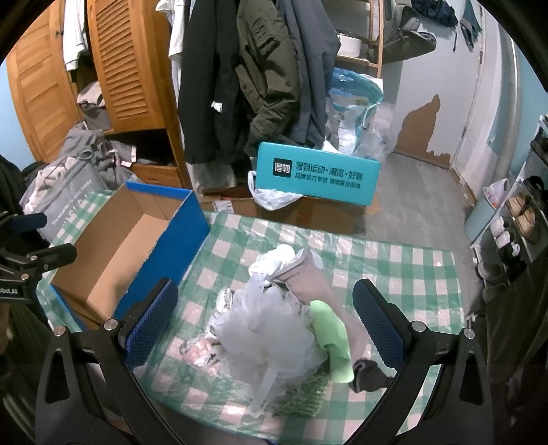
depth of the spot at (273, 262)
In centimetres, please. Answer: 34.4cm
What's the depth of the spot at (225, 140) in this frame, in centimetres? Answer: 62.7cm
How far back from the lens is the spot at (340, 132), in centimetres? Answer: 52.5cm
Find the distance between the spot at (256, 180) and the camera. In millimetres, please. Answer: 602mm
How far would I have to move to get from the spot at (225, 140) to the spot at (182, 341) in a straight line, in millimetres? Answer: 568mm
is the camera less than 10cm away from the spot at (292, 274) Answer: No
